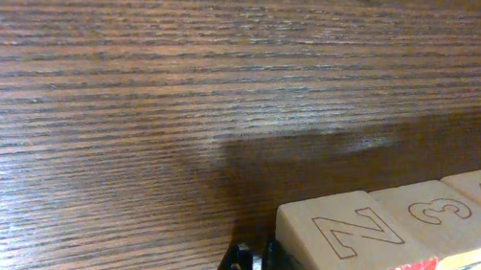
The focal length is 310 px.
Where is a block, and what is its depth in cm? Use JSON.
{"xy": [365, 264], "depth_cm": 7.2}
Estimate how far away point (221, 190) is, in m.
0.085
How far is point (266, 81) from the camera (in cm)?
7.5
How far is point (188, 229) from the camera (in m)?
0.088
